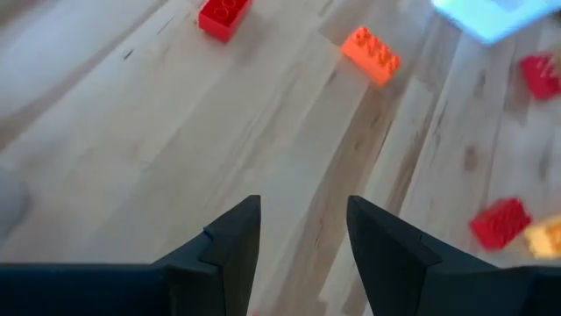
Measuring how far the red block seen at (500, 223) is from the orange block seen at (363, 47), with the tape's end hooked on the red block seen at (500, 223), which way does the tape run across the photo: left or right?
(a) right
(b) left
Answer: (b)
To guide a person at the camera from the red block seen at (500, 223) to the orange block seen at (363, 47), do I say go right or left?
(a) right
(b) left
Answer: (b)
